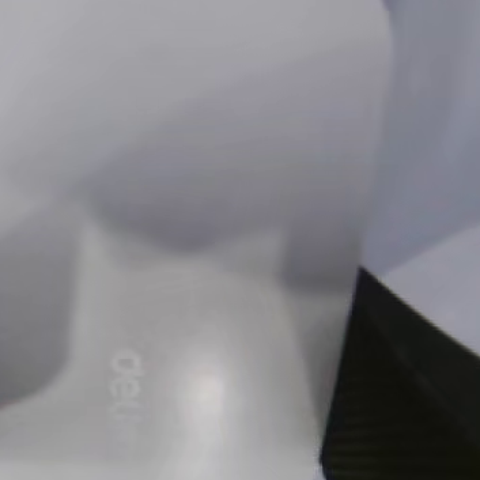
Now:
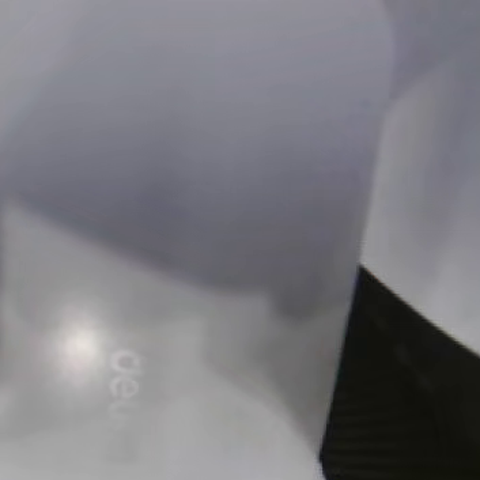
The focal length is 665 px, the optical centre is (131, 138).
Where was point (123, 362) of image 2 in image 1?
moved
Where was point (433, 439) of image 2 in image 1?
on the gripper
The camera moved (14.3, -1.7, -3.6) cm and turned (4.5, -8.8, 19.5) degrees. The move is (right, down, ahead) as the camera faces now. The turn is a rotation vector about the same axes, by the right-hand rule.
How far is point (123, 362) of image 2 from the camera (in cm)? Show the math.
Same point in image 1: it moved, so can't triangulate
Depth: about 10.0 cm
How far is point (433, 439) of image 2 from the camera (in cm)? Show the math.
Same point in image 1: it moves with the camera, so can't triangulate
Depth: about 6.9 cm
